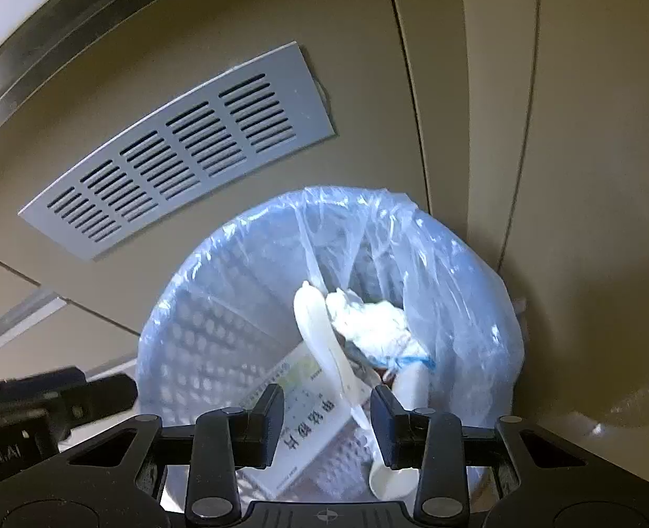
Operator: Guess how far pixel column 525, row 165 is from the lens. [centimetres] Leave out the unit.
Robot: 22.0
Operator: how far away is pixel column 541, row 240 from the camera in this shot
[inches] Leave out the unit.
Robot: 9.4
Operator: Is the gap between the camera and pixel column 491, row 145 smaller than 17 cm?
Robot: No.
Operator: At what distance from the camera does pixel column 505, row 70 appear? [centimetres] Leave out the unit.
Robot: 19.0
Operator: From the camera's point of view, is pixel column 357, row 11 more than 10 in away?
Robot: No.
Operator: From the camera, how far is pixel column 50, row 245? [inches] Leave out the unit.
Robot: 10.3
